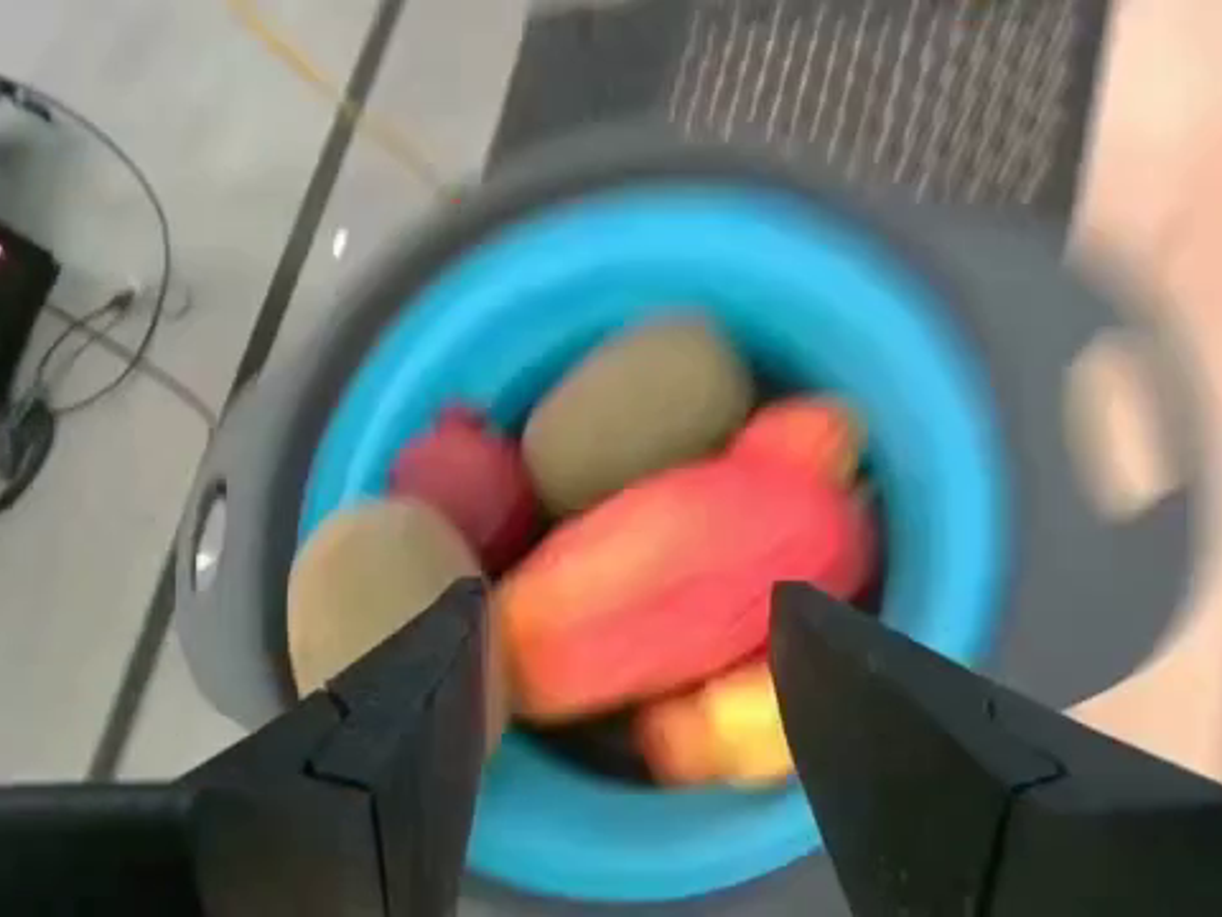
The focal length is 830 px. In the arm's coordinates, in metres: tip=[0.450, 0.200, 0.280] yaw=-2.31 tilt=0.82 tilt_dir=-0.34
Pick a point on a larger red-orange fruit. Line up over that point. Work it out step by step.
Larger red-orange fruit: pixel (683, 574)
Spot straight below the gripper: (756, 695)
Error right in the image ≈ -0.012 m
Error up in the image ≈ 0.027 m
Image right, in the arm's axes = (cos(yaw), sin(yaw)) = (cos(-2.31), sin(-2.31)) = (-0.674, -0.739)
Image up, in the arm's axes = (-sin(yaw), cos(yaw)) = (0.739, -0.674)
Move = error right * image right + error up * image up = -0.012 * (-0.674, -0.739) + 0.027 * (0.739, -0.674) = (0.028, -0.009) m
Goal = tip + move = (0.450, 0.200) + (0.028, -0.009) = (0.478, 0.191) m
Distance to move = sqrt(0.028^2 + (-0.009)^2) = 0.029 m
Lined up to begin with (within 0.02 m)? 0.029 >= 0.02, so no
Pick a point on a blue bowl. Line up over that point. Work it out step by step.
Blue bowl: pixel (1001, 485)
Spot straight below the gripper: (756, 695)
Error right in the image ≈ 0.058 m
Error up in the image ≈ 0.035 m
Image right, in the arm's axes = (cos(yaw), sin(yaw)) = (cos(-2.31), sin(-2.31)) = (-0.674, -0.739)
Image up, in the arm's axes = (-sin(yaw), cos(yaw)) = (0.739, -0.674)
Move = error right * image right + error up * image up = 0.058 * (-0.674, -0.739) + 0.035 * (0.739, -0.674) = (-0.013, -0.066) m
Goal = tip + move = (0.450, 0.200) + (-0.013, -0.066) = (0.437, 0.134) m
Distance to move = sqrt((-0.013)^2 + (-0.066)^2) = 0.067 m
Lined up to begin with (within 0.02 m)? 0.067 >= 0.02, so no
